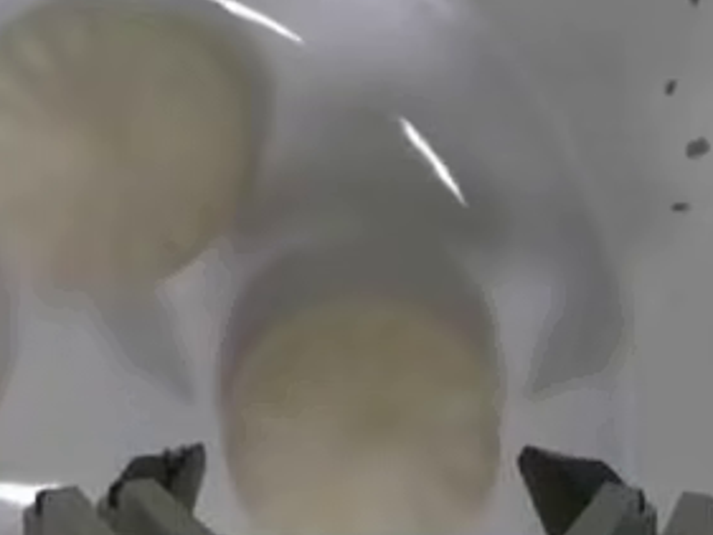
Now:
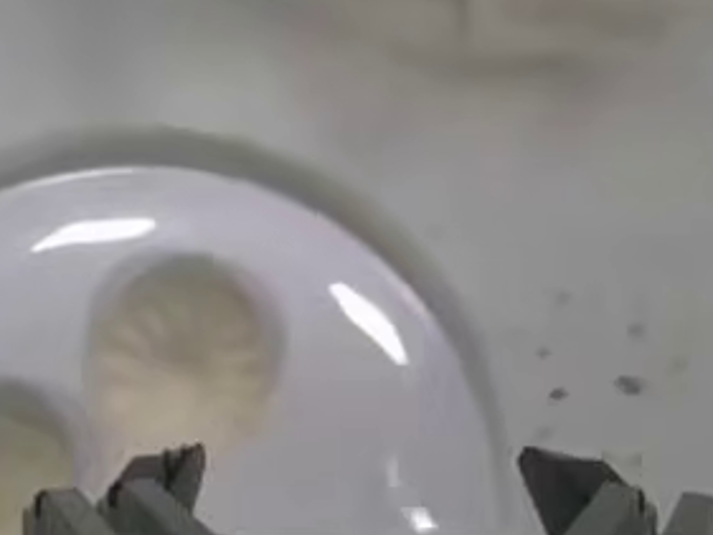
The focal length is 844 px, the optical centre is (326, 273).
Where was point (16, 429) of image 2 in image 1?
out of view
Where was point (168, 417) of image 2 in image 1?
[103, 226]
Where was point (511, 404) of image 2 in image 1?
[627, 168]
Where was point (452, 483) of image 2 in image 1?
[548, 288]
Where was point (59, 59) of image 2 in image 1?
out of view
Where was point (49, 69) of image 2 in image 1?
out of view
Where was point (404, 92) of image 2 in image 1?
out of view
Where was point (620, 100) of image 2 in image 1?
out of view
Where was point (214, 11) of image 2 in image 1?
out of view
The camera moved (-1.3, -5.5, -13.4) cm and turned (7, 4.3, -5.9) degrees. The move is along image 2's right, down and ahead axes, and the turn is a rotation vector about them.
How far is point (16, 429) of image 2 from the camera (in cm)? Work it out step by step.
Match in image 1: out of view, so can't triangulate
Estimated depth ≈ 34.8 cm
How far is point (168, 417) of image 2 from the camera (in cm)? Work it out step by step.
Match in image 1: (103, 226)
Lens distortion: small
With the camera's turn undone = (103, 226) rotated by (-7, -4.3, 5.9) degrees = (35, 303)
Shift in x = 35 - 168 = -133 px
Pixels from centre = 35 - 326 = -291 px
Depth = (focal length * move right - pixels from centre * move ahead) / shift = (844 * (-1.3) - (-291) * (-13.4)) / (-133) = (-1097.2 - 3899.4) / (-133) = -4996.6 / (-133) = 37.6 cm
